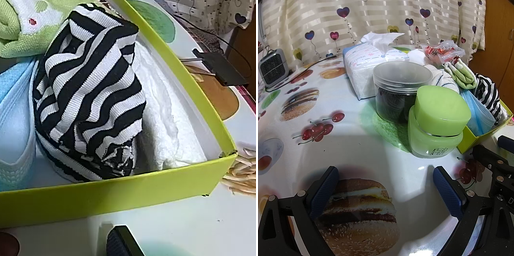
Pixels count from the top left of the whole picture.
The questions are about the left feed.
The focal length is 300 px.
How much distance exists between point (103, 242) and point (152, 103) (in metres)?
0.064

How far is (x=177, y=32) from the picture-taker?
28.8 cm

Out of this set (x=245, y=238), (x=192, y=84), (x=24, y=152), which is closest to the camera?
(x=24, y=152)

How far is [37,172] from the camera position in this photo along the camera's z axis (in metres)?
0.125

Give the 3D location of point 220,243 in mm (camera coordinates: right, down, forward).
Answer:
(49, 54, 137)

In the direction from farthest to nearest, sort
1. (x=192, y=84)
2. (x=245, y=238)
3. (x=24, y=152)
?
(x=192, y=84) → (x=245, y=238) → (x=24, y=152)

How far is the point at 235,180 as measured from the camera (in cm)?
16.7

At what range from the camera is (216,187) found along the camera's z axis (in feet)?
0.525

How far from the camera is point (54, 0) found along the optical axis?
0.134m

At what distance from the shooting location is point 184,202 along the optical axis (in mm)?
149

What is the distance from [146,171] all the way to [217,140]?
0.041 m

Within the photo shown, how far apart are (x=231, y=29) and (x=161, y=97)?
0.946 meters

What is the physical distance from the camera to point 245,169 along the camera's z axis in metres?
0.175

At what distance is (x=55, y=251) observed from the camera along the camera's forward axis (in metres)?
0.115

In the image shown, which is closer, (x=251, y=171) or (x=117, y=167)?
(x=117, y=167)

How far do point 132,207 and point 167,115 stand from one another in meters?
0.044

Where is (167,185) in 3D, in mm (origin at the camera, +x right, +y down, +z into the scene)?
(18, 24, 129)

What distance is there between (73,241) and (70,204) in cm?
2.0

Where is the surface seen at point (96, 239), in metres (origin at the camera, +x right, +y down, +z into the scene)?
(-0.012, 0.048, 0.124)

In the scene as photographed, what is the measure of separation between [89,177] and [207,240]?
0.222 feet

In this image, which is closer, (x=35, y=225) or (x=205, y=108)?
(x=35, y=225)

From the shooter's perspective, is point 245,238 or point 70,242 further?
point 245,238

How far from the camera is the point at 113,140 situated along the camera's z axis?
0.115 m
